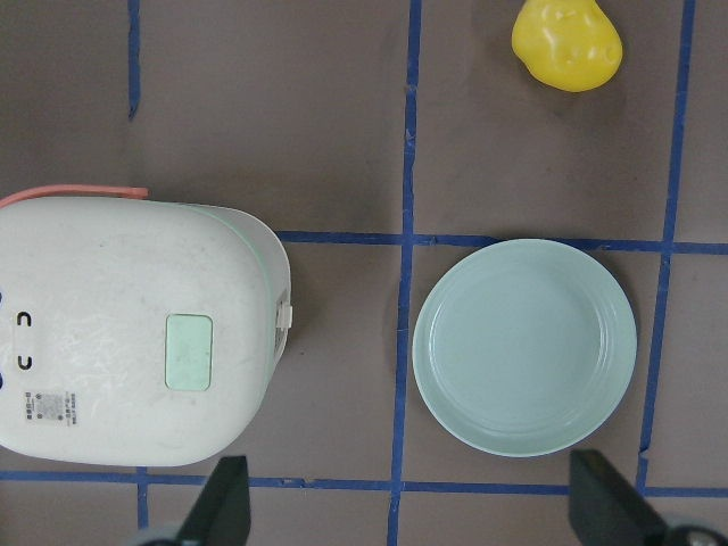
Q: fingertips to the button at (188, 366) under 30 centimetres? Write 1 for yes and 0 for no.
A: 1
